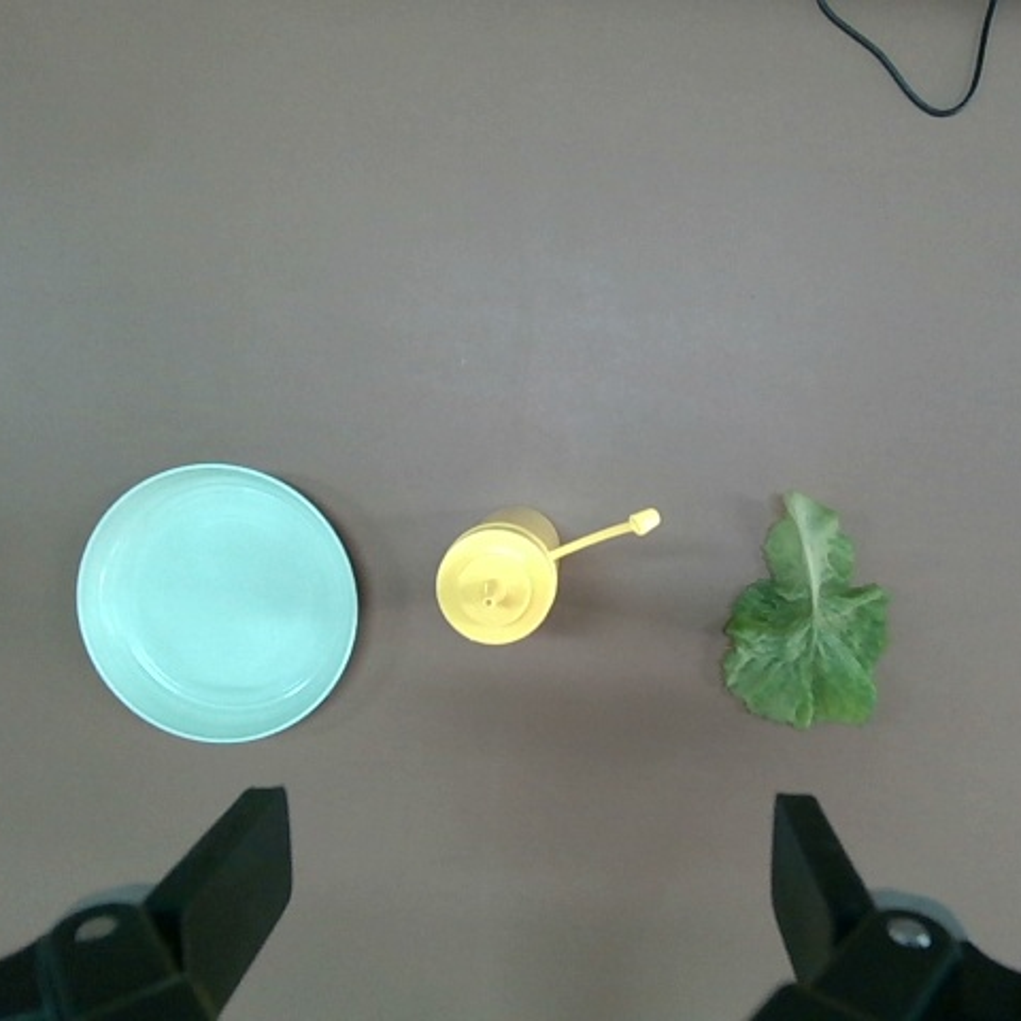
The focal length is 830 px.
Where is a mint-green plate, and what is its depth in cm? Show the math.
Position in the image: (218, 590)
Edges: (77, 603), (356, 603)
Size in pixels = 356 - 77 = 279 px
True size ≈ 19.6 cm
Depth = focal length × true size / size in pixels = 830 × 19.6 / 279 = 58.3 cm
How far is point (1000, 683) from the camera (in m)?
0.599
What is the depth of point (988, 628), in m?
0.595
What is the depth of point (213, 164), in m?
0.574
